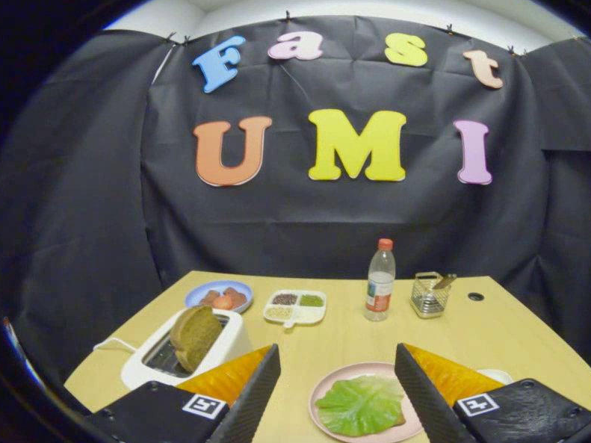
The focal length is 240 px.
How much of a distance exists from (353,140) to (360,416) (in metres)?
0.915

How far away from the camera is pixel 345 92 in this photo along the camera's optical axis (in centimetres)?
78.9

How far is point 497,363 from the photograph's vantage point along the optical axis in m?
0.272

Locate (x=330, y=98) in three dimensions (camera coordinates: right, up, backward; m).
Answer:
(0.105, 0.549, -0.806)

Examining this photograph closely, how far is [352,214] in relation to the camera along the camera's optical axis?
878 millimetres

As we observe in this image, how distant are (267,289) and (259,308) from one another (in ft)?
0.397

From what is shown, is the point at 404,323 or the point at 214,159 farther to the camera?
the point at 214,159

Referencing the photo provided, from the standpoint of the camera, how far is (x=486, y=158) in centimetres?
71.7

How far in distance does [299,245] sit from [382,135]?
57.5cm

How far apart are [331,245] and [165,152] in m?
0.825

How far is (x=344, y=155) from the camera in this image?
850 mm

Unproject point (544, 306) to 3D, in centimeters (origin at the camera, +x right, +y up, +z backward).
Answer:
(107.8, -41.0, -54.8)

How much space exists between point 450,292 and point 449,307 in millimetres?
103

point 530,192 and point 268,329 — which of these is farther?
point 530,192

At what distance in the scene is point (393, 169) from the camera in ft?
2.717

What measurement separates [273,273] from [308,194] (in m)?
0.382

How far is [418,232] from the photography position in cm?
84.9

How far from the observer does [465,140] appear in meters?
0.727

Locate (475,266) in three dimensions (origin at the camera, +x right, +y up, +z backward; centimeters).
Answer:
(77.9, -21.3, -81.9)

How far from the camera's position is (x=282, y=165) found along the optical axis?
882 mm

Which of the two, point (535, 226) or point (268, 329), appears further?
point (535, 226)
